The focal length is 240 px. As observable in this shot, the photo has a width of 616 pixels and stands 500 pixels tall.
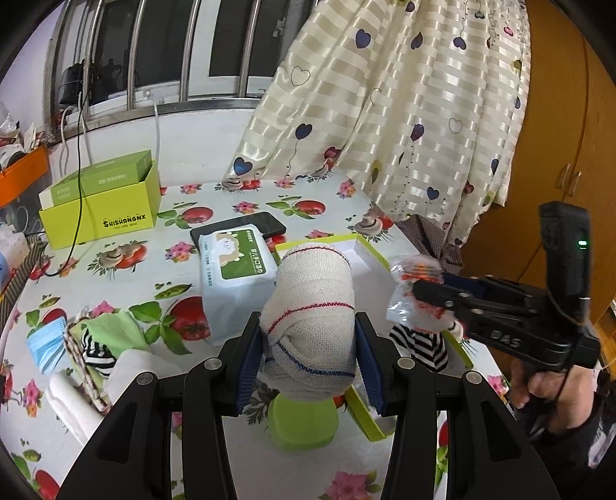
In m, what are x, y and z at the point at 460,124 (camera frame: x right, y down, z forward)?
(0.483, -0.418, 0.535)

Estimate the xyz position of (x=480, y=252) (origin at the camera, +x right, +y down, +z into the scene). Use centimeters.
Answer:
(74.5, -2.5, 81.2)

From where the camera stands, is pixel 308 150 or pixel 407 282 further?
pixel 308 150

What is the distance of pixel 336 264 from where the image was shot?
0.12m

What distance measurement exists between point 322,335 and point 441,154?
0.79m

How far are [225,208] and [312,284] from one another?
0.42 meters

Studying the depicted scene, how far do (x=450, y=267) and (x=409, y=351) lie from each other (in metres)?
0.49

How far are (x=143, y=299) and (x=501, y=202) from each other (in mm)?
1116

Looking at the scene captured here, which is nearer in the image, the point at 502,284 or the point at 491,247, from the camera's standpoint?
the point at 502,284

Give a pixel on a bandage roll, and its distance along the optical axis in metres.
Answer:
[312,323], 0.095 metres

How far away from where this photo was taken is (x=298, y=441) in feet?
0.42

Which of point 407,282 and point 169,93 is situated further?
point 169,93

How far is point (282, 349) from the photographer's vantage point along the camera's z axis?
9.1cm

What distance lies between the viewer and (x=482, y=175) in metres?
0.64

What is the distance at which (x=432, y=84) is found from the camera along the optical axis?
1.619 feet

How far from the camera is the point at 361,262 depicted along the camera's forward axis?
391 millimetres

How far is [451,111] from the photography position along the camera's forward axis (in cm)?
52.3

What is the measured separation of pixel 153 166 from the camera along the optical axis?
0.40m
